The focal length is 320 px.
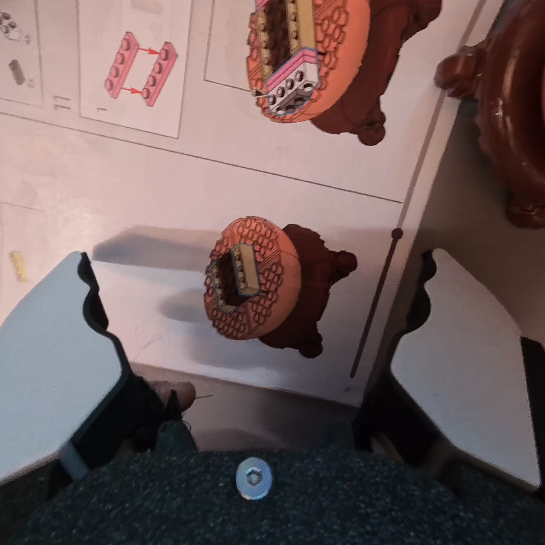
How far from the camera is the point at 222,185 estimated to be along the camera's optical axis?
0.419 ft

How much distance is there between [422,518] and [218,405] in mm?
125

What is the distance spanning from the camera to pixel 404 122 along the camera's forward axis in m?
0.123

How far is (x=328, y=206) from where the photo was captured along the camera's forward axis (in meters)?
0.132

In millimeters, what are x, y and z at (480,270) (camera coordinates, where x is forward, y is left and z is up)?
(143, -89, 1)

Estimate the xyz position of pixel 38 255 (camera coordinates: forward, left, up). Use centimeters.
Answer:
(13.3, 10.4, 0.8)

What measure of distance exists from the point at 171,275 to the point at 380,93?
0.112 meters

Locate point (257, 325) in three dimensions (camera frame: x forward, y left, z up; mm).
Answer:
(147, 7, -24)

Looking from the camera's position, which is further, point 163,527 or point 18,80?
point 18,80

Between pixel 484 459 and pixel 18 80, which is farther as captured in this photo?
pixel 18 80

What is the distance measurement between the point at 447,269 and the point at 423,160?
4.9 cm

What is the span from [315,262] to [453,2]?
10.5cm

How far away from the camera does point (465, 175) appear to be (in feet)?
0.428

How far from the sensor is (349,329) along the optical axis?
149mm

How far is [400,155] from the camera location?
127 mm

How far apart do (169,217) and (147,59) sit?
5.9cm

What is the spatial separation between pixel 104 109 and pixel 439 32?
0.419ft

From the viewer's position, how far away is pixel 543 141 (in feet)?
0.327

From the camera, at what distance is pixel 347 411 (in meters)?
0.162

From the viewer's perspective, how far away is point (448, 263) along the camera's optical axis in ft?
0.356

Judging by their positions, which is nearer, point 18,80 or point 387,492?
point 387,492
